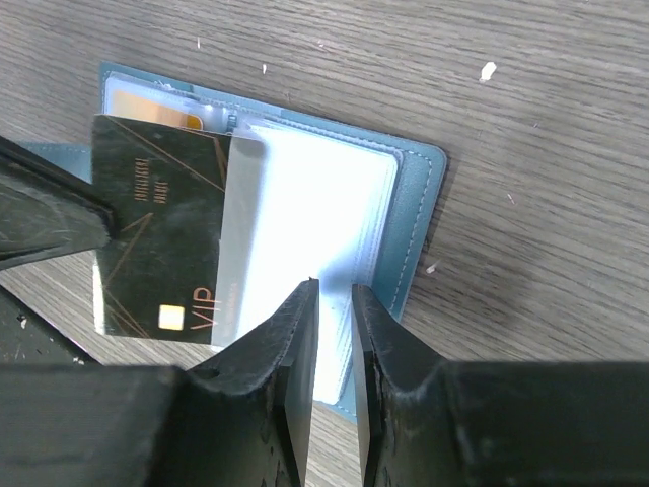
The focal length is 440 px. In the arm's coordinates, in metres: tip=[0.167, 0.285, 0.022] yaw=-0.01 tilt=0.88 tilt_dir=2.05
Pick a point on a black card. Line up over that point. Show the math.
Black card: pixel (159, 164)
Going straight down, the gripper lands at: (337, 292)
Offset right in the picture ~ -0.049 m
Offset up in the picture ~ 0.044 m
Picture right, in the arm's axes = (cos(yaw), sin(yaw)) = (cos(-0.01), sin(-0.01)) = (1.000, -0.010)
Picture up, in the arm's axes = (-sin(yaw), cos(yaw)) = (0.010, 1.000)
Move = offset right * picture right + offset up * picture up = -0.049 * (1.000, -0.010) + 0.044 * (0.010, 1.000) = (-0.049, 0.044) m
Goal = tip + move = (0.167, 0.285) + (-0.049, 0.044) = (0.118, 0.329) m
Distance to move = sqrt((-0.049)**2 + 0.044**2) = 0.066 m
Lined up before the move (within 0.02 m)? 0.066 >= 0.02, so no
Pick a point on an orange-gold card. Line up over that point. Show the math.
Orange-gold card: pixel (133, 107)
Going straight down, the gripper lands at: (337, 292)
Offset right in the picture ~ -0.094 m
Offset up in the picture ~ 0.069 m
Picture right, in the arm's axes = (cos(yaw), sin(yaw)) = (cos(-0.01), sin(-0.01)) = (1.000, -0.010)
Picture up, in the arm's axes = (-sin(yaw), cos(yaw)) = (0.010, 1.000)
Move = offset right * picture right + offset up * picture up = -0.094 * (1.000, -0.010) + 0.069 * (0.010, 1.000) = (-0.093, 0.070) m
Goal = tip + move = (0.167, 0.285) + (-0.093, 0.070) = (0.074, 0.355) m
Distance to move = sqrt((-0.093)**2 + 0.070**2) = 0.116 m
Lined up before the move (within 0.02 m)? 0.116 >= 0.02, so no
